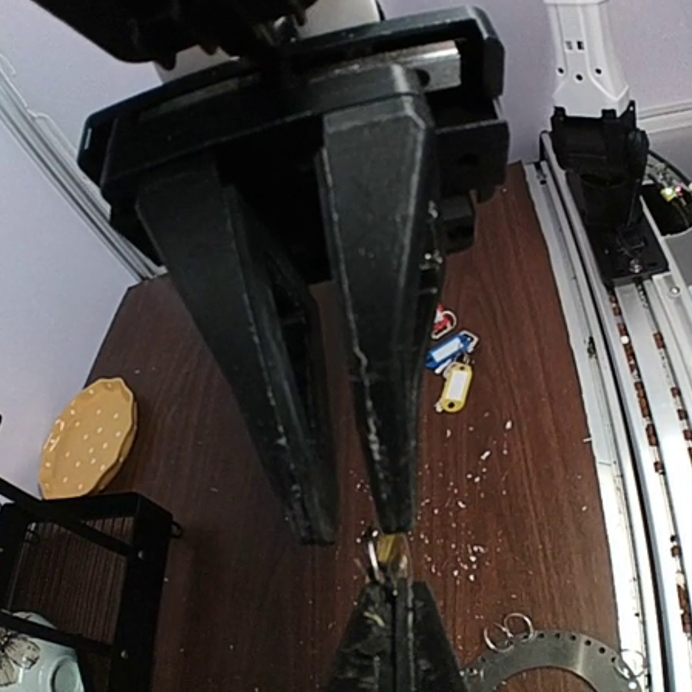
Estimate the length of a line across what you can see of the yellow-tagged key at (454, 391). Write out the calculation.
Physical span: about 4.7 cm
Endpoints: (448, 412), (462, 364)
Span in the image = sqrt((462 - 448)^2 + (412 - 364)^2) = 50 px
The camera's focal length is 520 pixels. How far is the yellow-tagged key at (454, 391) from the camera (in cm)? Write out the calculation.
Depth = focal length * physical span / span in the image = 520 * 4.7 / 50 = 48.9 cm
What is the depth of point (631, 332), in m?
0.436
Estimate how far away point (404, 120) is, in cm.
8.8
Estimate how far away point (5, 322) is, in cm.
60.4
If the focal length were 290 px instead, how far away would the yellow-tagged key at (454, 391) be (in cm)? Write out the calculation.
Depth = focal length * physical span / span in the image = 290 * 4.7 / 50 = 27.3 cm
